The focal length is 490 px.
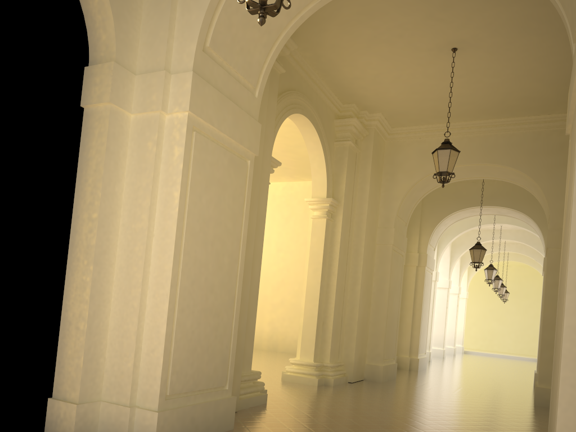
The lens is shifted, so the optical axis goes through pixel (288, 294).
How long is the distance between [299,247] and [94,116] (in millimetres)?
13970

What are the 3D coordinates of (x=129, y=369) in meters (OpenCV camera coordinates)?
(-1.66, 0.78, 5.17)

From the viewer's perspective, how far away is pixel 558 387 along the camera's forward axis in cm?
356

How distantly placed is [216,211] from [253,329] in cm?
293

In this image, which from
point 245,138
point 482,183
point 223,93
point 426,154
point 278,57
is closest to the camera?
point 223,93

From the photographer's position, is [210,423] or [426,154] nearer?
[210,423]

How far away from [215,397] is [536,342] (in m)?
34.3

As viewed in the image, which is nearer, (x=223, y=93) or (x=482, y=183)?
(x=223, y=93)

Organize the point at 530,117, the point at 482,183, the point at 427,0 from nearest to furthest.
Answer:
the point at 427,0 → the point at 530,117 → the point at 482,183

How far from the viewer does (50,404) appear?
16.9 ft

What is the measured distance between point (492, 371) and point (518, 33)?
14.0 m

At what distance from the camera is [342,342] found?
1204 centimetres

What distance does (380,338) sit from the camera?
12.8 meters

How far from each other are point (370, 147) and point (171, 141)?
793cm

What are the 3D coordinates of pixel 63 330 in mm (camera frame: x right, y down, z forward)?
(-2386, 381, 5231)

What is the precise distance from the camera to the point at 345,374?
1207 centimetres

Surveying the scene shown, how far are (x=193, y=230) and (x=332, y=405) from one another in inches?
182

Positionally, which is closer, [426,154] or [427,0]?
[427,0]

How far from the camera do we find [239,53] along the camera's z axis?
5849 millimetres

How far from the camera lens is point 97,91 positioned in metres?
5.20

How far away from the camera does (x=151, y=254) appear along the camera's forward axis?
528 cm

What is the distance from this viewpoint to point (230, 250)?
6111 millimetres

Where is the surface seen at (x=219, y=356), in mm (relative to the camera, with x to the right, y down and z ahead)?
(-839, 765, 6046)
